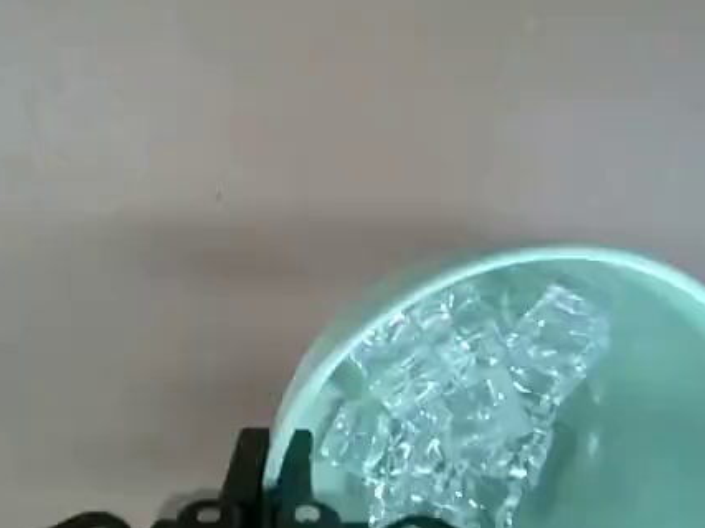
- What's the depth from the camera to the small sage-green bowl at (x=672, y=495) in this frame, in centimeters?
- Approx. 16.1 centimeters.
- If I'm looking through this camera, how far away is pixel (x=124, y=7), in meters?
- Approx. 0.249 meters.
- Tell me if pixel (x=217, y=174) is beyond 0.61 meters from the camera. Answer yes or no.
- No.
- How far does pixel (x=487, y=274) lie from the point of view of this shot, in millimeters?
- Approx. 156 millimeters.
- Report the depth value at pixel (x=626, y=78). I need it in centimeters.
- Approx. 29.7 centimeters.
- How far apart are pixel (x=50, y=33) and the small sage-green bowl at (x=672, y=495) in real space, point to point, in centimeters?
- Approx. 26.0 centimeters.
